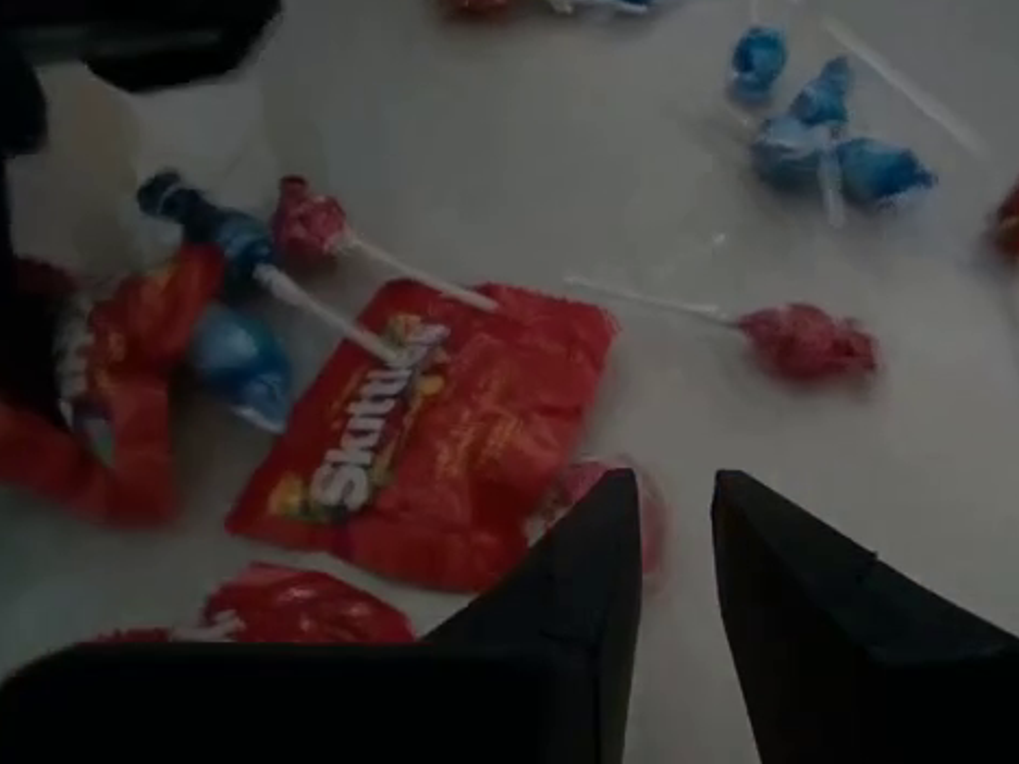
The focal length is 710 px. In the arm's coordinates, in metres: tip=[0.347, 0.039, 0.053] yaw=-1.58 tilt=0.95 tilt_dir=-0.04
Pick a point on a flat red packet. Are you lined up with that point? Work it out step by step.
Flat red packet: pixel (432, 429)
Spot straight below the gripper: (649, 609)
Offset right in the image ≈ -0.051 m
Offset up in the image ≈ 0.037 m
Image right, in the arm's axes = (cos(yaw), sin(yaw)) = (cos(-1.58), sin(-1.58)) = (-0.009, -1.000)
Image up, in the arm's axes = (-sin(yaw), cos(yaw)) = (1.000, -0.009)
Move = offset right × image right + offset up × image up = -0.051 × (-0.009, -1.000) + 0.037 × (1.000, -0.009) = (0.037, 0.051) m
New position = tip + move = (0.347, 0.039) + (0.037, 0.051) = (0.384, 0.090) m
Distance to move = √(0.037² + 0.051²) = 0.063 m
Lined up (within 0.02 m)? 0.063 ≥ 0.02, so no
